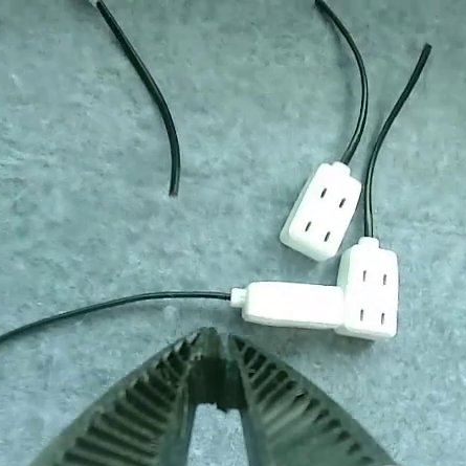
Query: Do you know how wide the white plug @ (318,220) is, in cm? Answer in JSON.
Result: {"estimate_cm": 3.1}
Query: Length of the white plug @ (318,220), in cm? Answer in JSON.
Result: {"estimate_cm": 5.8}
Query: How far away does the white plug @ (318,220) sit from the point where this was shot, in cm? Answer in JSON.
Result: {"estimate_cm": 25.6}
